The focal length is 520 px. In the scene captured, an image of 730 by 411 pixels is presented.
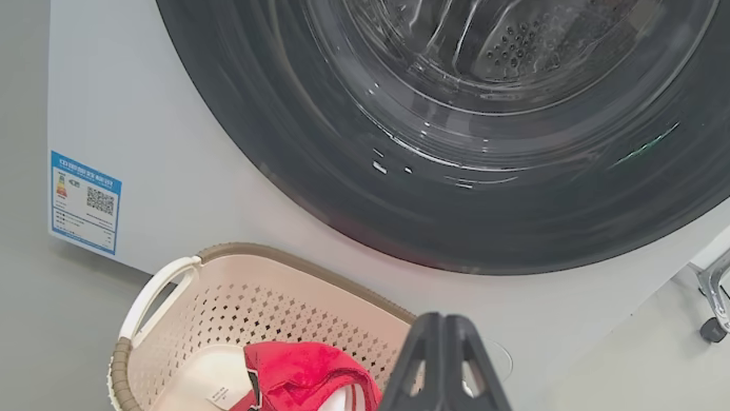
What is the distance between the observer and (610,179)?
393 millimetres

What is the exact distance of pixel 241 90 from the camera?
0.43 m

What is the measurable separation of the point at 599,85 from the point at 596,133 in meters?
0.04

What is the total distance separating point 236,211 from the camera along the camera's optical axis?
0.52 metres

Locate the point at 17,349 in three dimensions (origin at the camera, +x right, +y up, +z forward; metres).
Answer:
(-0.288, -0.121, 0.452)

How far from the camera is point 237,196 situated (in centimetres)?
51.0

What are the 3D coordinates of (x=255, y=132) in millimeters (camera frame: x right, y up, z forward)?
(-85, 57, 441)

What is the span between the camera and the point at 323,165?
44.0 cm

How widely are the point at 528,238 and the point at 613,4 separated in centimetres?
18.9

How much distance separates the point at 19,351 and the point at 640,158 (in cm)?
53.2

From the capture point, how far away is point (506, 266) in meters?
0.44

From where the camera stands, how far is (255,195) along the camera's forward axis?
50.8 cm

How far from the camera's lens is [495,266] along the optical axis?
0.44 meters

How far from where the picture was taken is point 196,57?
0.42 meters

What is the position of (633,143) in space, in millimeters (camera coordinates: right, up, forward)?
(209, 49, 383)
